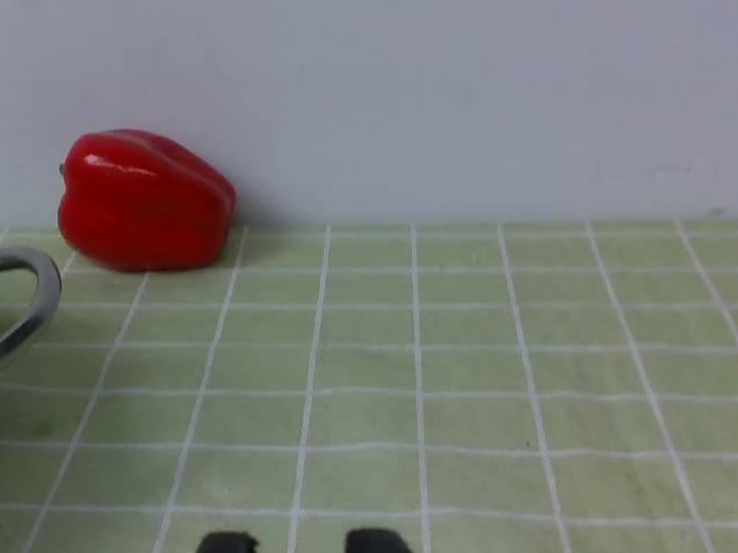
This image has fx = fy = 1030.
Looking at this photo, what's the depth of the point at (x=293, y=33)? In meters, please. 0.549 m
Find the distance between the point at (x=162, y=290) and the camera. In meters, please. 0.529 m
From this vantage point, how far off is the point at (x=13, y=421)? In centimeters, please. 42.7 cm
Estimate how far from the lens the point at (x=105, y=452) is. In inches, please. 16.0 in
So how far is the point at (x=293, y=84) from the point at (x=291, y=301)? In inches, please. 4.9 in
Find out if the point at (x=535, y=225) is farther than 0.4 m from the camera Yep
